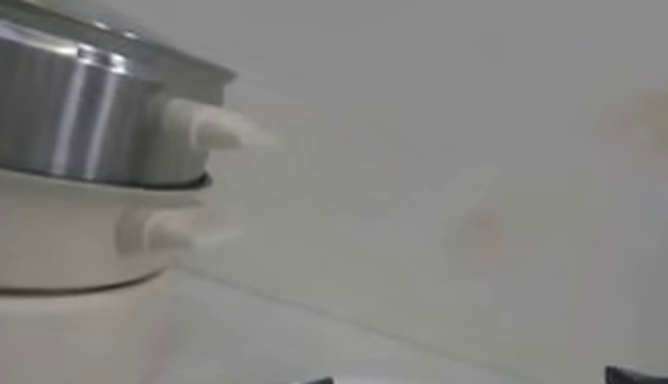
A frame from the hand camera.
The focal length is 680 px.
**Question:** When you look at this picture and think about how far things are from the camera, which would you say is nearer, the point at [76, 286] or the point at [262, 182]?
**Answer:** the point at [76, 286]

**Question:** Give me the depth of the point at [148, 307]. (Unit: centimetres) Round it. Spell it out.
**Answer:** forty-two centimetres

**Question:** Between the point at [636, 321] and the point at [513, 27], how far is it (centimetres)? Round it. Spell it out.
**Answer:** thirty-six centimetres

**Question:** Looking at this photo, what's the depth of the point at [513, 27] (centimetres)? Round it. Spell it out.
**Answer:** seventy-two centimetres

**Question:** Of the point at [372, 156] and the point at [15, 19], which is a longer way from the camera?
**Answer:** the point at [372, 156]

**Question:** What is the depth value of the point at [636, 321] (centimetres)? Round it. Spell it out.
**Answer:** seventy-two centimetres

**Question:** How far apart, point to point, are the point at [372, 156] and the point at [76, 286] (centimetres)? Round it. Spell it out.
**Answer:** forty-three centimetres

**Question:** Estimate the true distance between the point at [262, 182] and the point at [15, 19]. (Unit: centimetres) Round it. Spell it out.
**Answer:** forty-five centimetres

